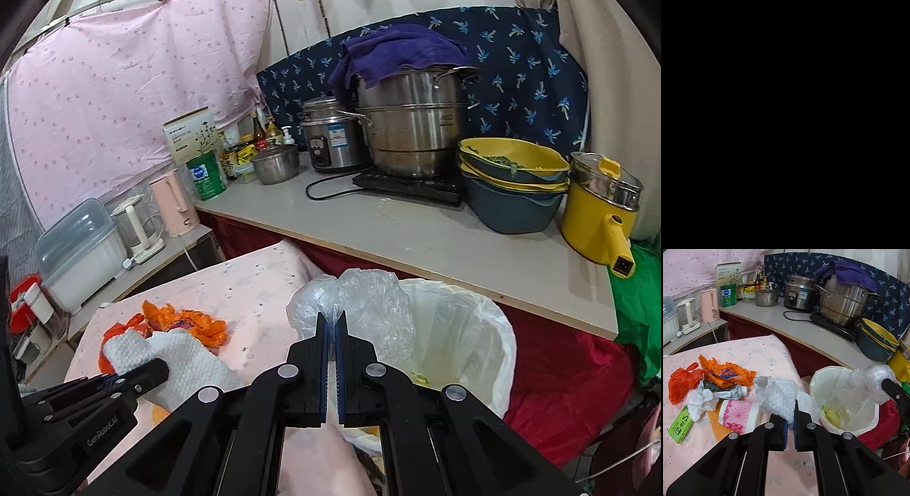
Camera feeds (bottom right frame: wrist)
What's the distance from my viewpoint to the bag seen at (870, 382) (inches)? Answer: I'd say 5.5in.
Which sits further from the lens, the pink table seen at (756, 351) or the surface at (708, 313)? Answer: The surface at (708, 313) is deeper.
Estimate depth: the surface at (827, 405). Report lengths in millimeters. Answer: Somewhere near 514mm.
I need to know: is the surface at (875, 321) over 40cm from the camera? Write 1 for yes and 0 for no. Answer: 1
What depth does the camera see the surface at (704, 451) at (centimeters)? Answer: The camera is 17.3cm from the surface at (704, 451).
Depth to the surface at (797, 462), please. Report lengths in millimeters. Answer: Maybe 194mm.
